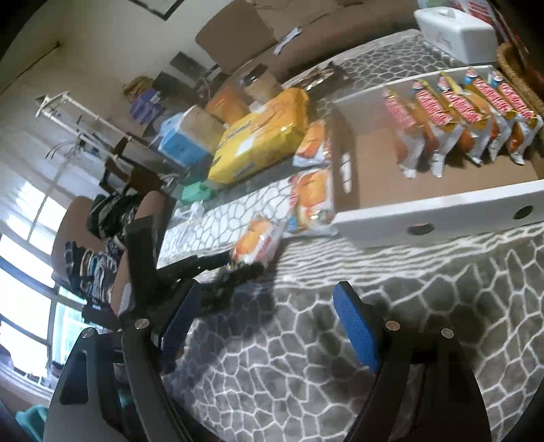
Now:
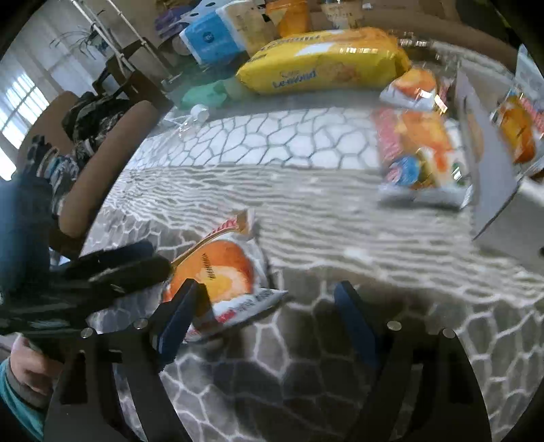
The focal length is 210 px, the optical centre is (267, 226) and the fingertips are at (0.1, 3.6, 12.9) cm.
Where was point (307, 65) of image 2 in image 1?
[245, 161]
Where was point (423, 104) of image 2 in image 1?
[317, 158]
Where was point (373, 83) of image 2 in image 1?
[290, 151]
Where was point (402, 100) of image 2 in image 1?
[305, 161]
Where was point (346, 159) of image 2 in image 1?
[281, 222]
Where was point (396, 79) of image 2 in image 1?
[300, 144]
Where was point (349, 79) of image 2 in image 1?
[274, 157]
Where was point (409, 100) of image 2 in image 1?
[309, 160]
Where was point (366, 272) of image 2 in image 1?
[294, 286]
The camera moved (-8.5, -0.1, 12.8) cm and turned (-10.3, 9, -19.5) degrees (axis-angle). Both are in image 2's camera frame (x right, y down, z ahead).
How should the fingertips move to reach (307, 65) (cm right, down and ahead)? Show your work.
In image 1: (245, 161)
Lens distortion: too large to triangulate
Depth by eye ≈ 18.7 cm
Right of the camera ≈ 4.7 cm
Down from the camera ≈ -18.7 cm
From the fingertips = (right, down, depth) - fingertips = (4.7, -18.7, 18.7) - (0.1, 3.6, 12.9) = (4.6, -22.3, 5.8) cm
Between the fingers? no
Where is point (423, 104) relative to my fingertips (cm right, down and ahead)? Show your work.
In image 1: (317, 158)
Lens distortion: too large to triangulate
Depth by eye ≈ 13.1 cm
Right of the camera ≈ 14.7 cm
Down from the camera ≈ -11.5 cm
From the fingertips = (right, down, depth) - fingertips = (14.7, -11.5, 13.1) - (0.1, 3.6, 12.9) = (14.6, -15.1, 0.2) cm
Between the fingers? no
